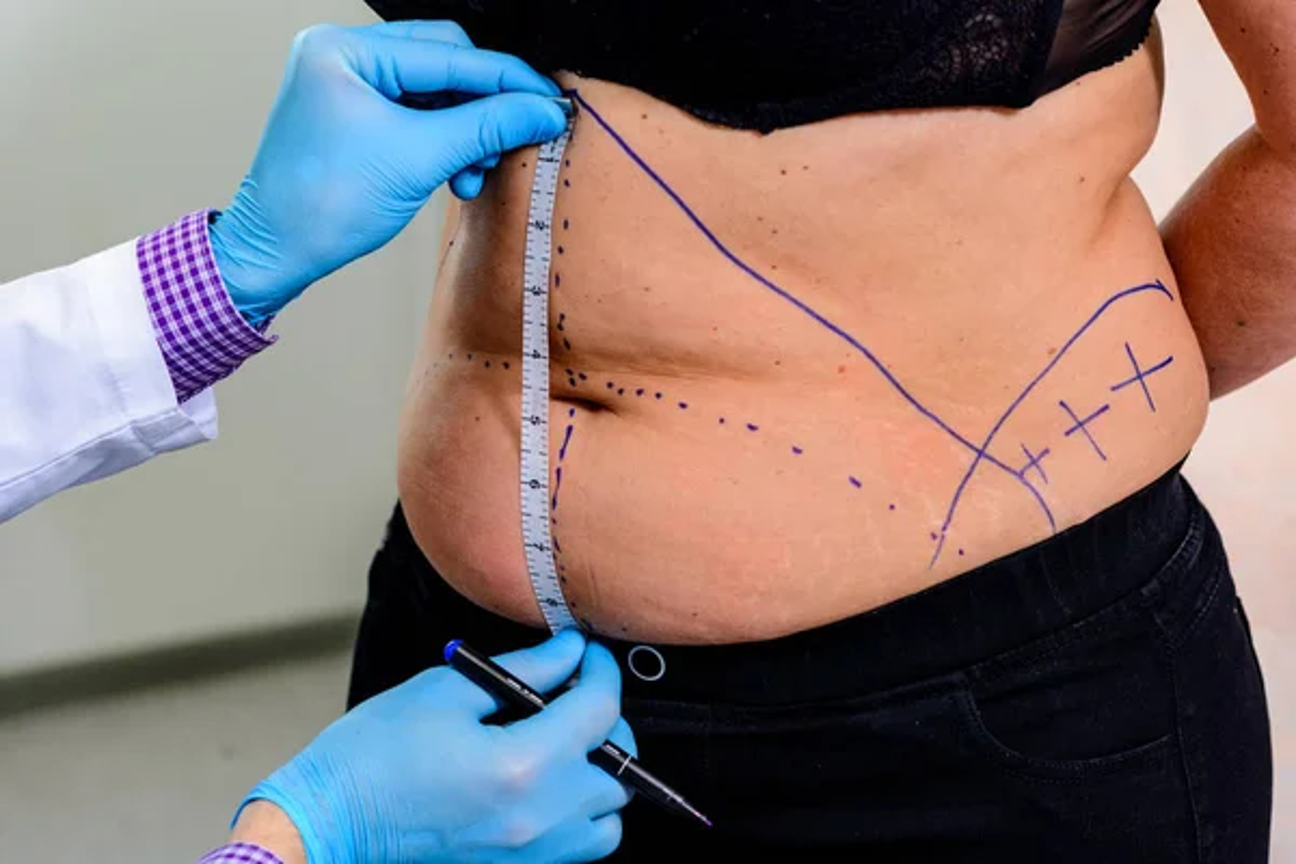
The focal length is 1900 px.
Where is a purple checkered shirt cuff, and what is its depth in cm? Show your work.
Pixel: (193, 307)
Edge pixels: (169, 225), (217, 381)
Apparent size = sqrt((217 - 169)^2 + (381 - 225)^2) = 163 px
Physical size ≈ 6.6 cm
Depth = focal length * physical size / apparent size = 1900 * 6.6 / 163 = 76.9 cm
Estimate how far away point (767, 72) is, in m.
0.703
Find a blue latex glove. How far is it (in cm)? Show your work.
Pixel: (368, 152)
Edge pixels: (221, 264), (510, 57)
Apparent size = sqrt((510 - 221)^2 + (264 - 57)^2) = 355 px
Physical size ≈ 14.0 cm
Depth = focal length * physical size / apparent size = 1900 * 14.0 / 355 = 74.9 cm
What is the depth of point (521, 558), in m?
0.764
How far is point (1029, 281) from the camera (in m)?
0.744
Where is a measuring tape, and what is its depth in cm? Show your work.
Pixel: (541, 392)
Edge pixels: (541, 150), (554, 629)
Apparent size = sqrt((554 - 541)^2 + (629 - 150)^2) = 479 px
Physical size ≈ 19.1 cm
Depth = focal length * physical size / apparent size = 1900 * 19.1 / 479 = 75.8 cm
